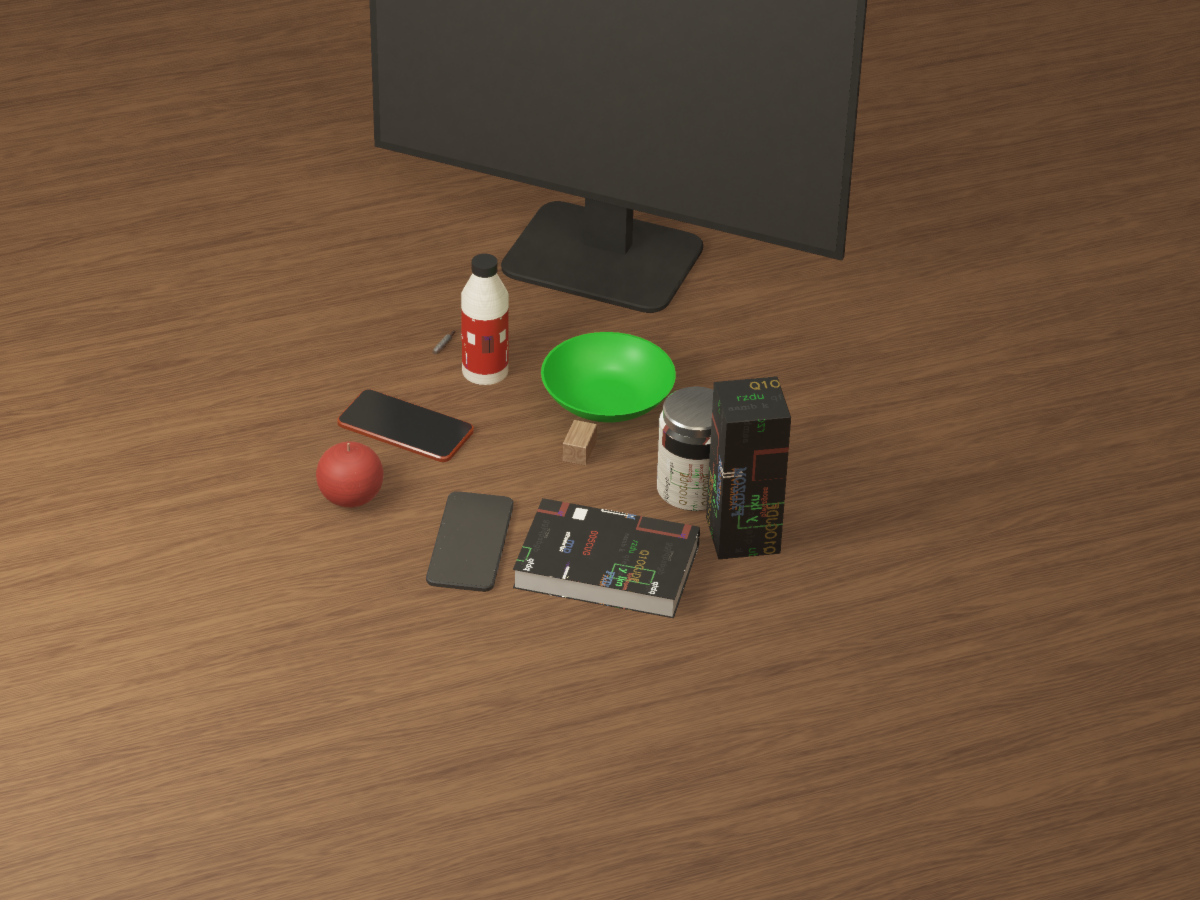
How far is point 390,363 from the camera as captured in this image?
3523 mm

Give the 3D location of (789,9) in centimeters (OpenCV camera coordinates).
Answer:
(21.5, -50.0, 336.3)

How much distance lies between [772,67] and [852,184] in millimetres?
440

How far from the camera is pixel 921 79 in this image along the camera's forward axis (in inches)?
158.46

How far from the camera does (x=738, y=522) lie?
323.4cm

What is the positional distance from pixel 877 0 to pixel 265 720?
162.3cm

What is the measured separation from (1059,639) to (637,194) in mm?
804

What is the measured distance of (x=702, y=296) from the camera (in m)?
3.64

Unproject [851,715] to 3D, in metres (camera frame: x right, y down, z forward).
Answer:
(0.262, 0.276, 3.083)

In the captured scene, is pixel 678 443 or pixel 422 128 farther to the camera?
pixel 422 128

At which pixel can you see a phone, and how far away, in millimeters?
(470, 541), 3268 millimeters

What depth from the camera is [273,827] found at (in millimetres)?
2946

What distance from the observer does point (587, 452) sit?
11.085 ft

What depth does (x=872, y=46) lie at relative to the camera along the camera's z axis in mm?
4087

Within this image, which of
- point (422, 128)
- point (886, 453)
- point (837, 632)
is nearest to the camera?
point (837, 632)

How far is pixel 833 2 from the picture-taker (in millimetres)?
3336

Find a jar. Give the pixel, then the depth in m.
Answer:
(685, 448), 3.265 m

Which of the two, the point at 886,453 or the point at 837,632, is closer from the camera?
the point at 837,632

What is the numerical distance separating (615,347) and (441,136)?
1.230 ft
